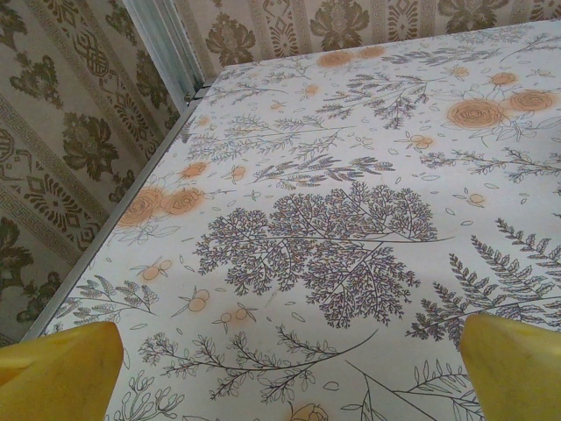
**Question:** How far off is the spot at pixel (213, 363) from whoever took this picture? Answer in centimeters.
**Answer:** 17.7 centimeters

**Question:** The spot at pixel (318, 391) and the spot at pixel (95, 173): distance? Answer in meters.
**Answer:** 0.314 meters

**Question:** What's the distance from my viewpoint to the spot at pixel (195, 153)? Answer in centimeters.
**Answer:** 32.0 centimeters

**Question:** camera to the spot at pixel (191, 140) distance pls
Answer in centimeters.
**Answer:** 33.7 centimeters

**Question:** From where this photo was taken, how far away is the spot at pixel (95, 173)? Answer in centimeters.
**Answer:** 35.3 centimeters

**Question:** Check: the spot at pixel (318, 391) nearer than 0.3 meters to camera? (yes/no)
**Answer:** yes

